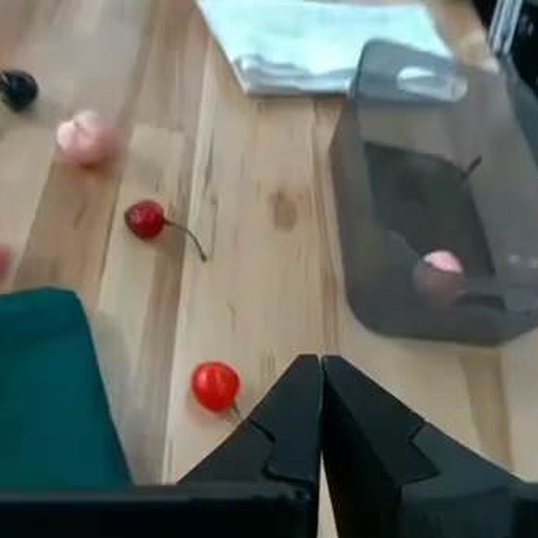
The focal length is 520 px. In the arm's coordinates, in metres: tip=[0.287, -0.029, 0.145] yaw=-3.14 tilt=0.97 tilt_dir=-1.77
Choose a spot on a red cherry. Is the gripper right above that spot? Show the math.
Red cherry: pixel (216, 385)
Where the gripper would land: (206, 523)
Offset right in the image ≈ -0.003 m
Offset up in the image ≈ 0.061 m
Image right, in the arm's axes = (cos(yaw), sin(yaw)) = (cos(-3.14), sin(-3.14)) = (-1.000, -0.002)
Image up, in the arm's axes = (-sin(yaw), cos(yaw)) = (0.002, -1.000)
Move = offset right × image right + offset up × image up = -0.003 × (-1.000, -0.002) + 0.061 × (0.002, -1.000) = (0.003, -0.061) m
Goal = tip + move = (0.287, -0.029) + (0.003, -0.061) = (0.290, -0.090) m
Distance to move = √(0.003² + (-0.061)²) = 0.061 m
Lined up (within 0.02 m)? 0.061 ≥ 0.02, so no
